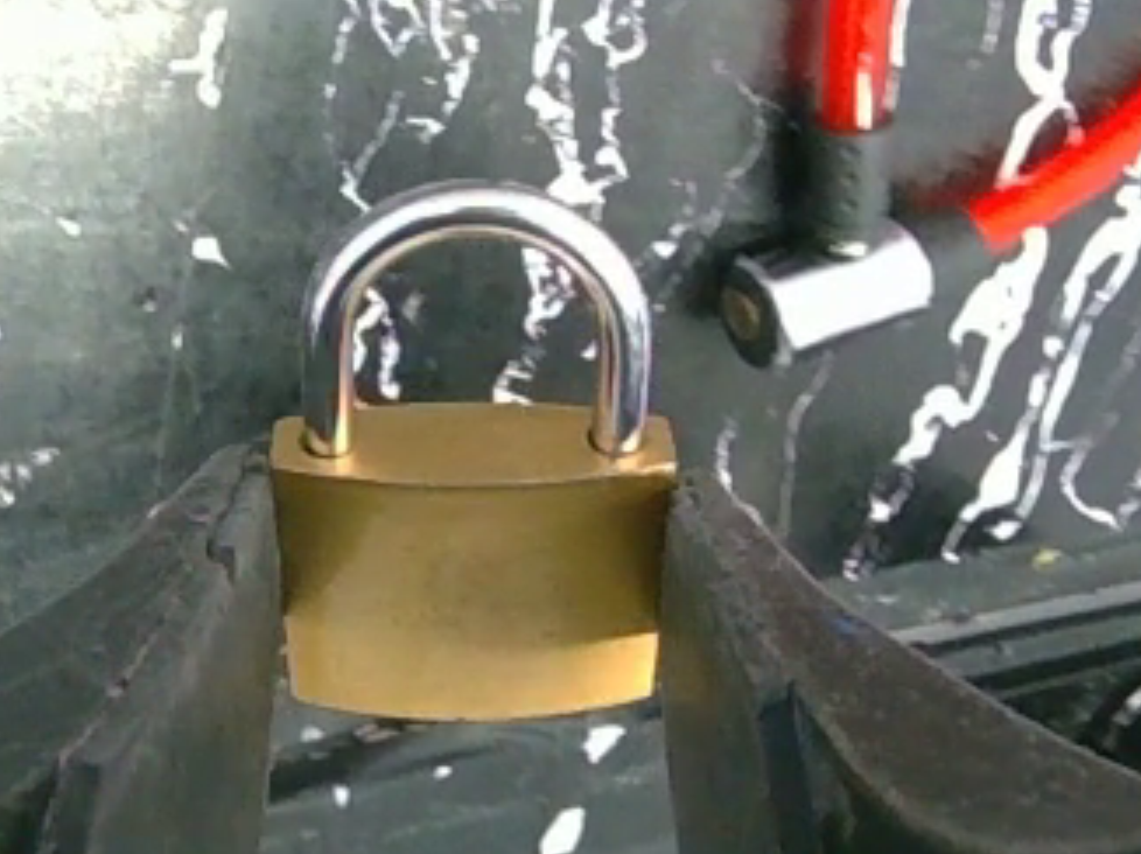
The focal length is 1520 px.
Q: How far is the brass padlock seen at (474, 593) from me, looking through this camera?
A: Estimated at 140 millimetres.
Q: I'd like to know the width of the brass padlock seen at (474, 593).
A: Roughly 38 millimetres.
